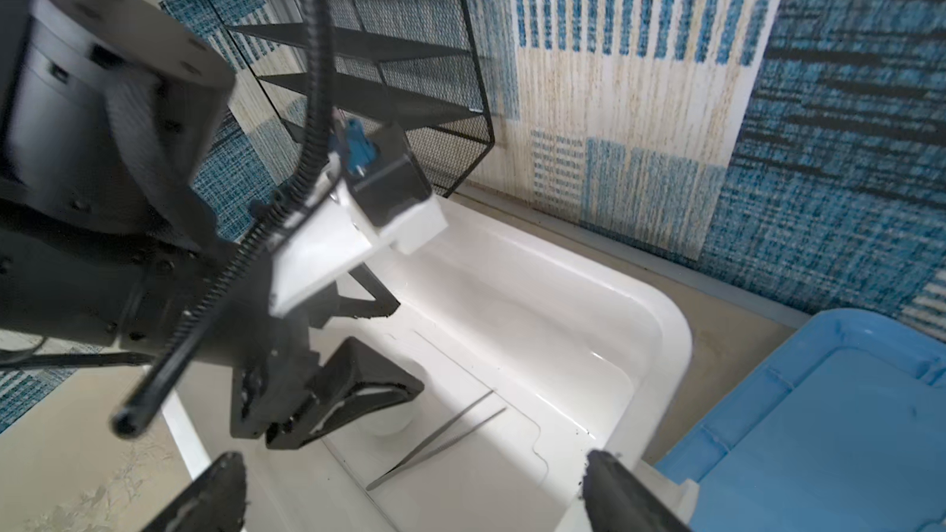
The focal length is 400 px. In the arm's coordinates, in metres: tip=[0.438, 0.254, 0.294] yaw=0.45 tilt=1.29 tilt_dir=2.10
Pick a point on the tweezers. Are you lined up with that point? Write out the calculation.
Tweezers: at (420, 455)
Spot straight below the gripper: below the picture
Offset right in the picture ≈ -0.064 m
Offset up in the picture ≈ 0.111 m
Picture right, in the arm's axes = (cos(yaw), sin(yaw)) = (cos(0.45), sin(0.45)) = (0.900, 0.435)
Picture up, in the arm's axes = (-sin(yaw), cos(yaw)) = (-0.435, 0.900)
Move = offset right × picture right + offset up × picture up = -0.064 × (0.900, 0.435) + 0.111 × (-0.435, 0.900) = (-0.106, 0.072) m
New position = tip + move = (0.438, 0.254) + (-0.106, 0.072) = (0.332, 0.326) m
Distance to move = √((-0.106)² + 0.072²) = 0.128 m
Lined up (within 0.02 m)? 0.128 ≥ 0.02, so no
